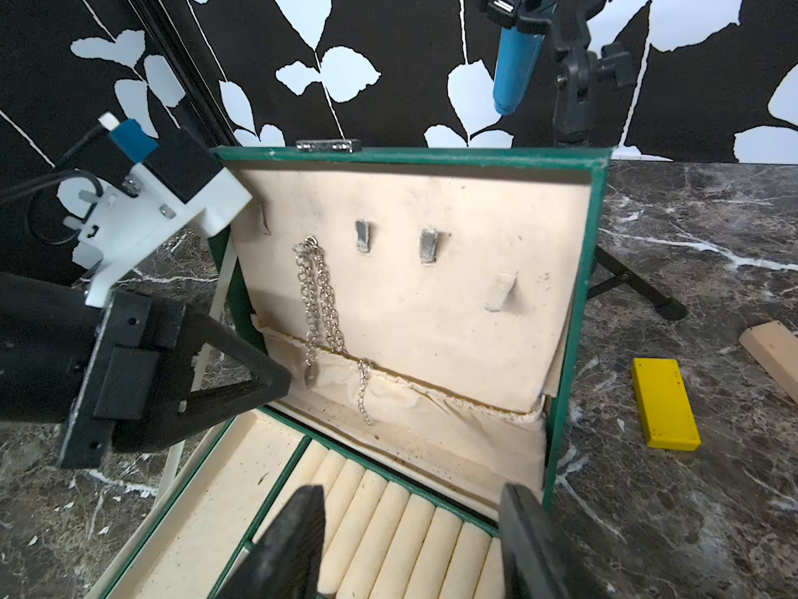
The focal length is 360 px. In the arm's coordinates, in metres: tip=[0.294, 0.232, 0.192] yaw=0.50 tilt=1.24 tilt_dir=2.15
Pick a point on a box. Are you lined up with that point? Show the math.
Box: at (460, 323)
Going straight down, the gripper lands at: (465, 580)
Offset right in the image ~ 0.017 m
Offset up in the image ~ 0.089 m
Image right, in the arm's axes = (cos(yaw), sin(yaw)) = (cos(0.50), sin(0.50)) = (0.878, 0.479)
Image up, in the arm's axes = (-sin(yaw), cos(yaw)) = (-0.479, 0.878)
Move = offset right * image right + offset up * image up = 0.017 * (0.878, 0.479) + 0.089 * (-0.479, 0.878) = (-0.028, 0.086) m
Target = tip + move = (0.294, 0.232) + (-0.028, 0.086) = (0.266, 0.318) m
Distance to move = sqrt((-0.028)**2 + 0.086**2) = 0.090 m
Lined up (within 0.02 m)? 0.090 >= 0.02, so no
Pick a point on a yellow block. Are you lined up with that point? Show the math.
Yellow block: at (668, 422)
Going straight down, the gripper lands at: (465, 580)
Offset right in the image ~ 0.142 m
Offset up in the image ~ 0.083 m
Image right, in the arm's axes = (cos(yaw), sin(yaw)) = (cos(0.50), sin(0.50)) = (0.878, 0.479)
Image up, in the arm's axes = (-sin(yaw), cos(yaw)) = (-0.479, 0.878)
Move = offset right * image right + offset up * image up = 0.142 * (0.878, 0.479) + 0.083 * (-0.479, 0.878) = (0.085, 0.141) m
Target = tip + move = (0.294, 0.232) + (0.085, 0.141) = (0.379, 0.373) m
Distance to move = sqrt(0.085**2 + 0.141**2) = 0.165 m
Lined up (within 0.02 m)? 0.165 >= 0.02, so no
